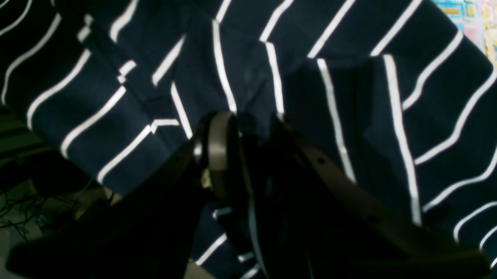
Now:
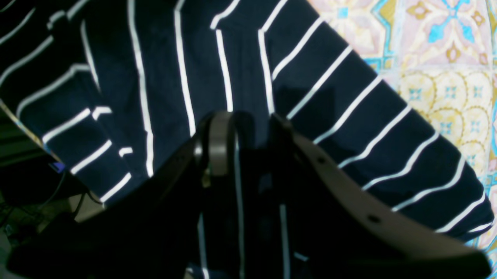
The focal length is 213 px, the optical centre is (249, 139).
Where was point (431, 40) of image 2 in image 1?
out of view
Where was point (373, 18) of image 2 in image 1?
out of view
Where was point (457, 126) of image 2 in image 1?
out of view
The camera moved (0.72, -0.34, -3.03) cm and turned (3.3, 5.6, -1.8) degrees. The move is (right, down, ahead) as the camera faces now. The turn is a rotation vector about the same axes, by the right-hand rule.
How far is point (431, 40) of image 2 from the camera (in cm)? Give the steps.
In image 1: out of view, so can't triangulate
Depth ≈ 15.8 cm
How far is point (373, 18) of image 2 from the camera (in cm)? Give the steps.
In image 1: out of view, so can't triangulate
Depth ≈ 15.4 cm
